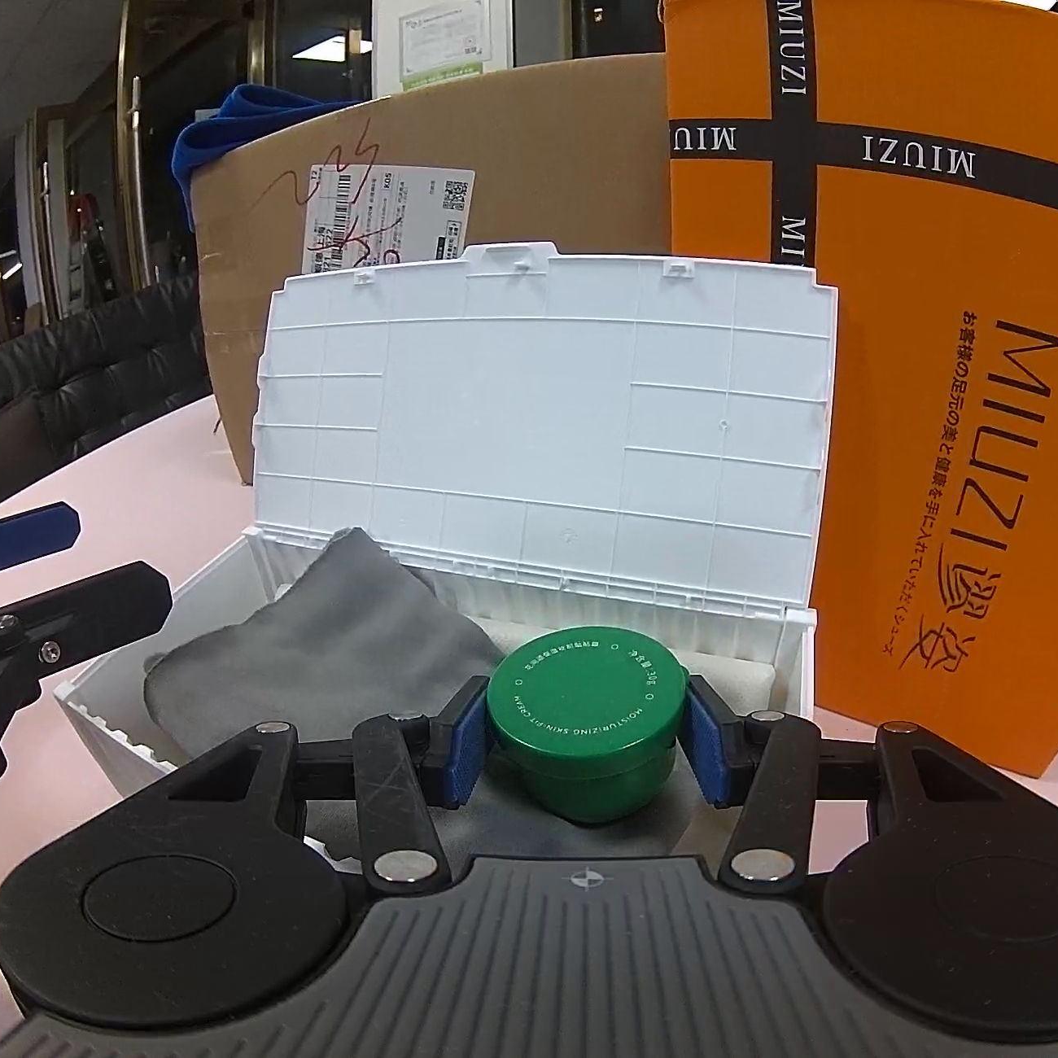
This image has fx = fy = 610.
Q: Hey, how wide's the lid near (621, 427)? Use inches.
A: 4
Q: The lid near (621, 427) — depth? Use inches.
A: 7
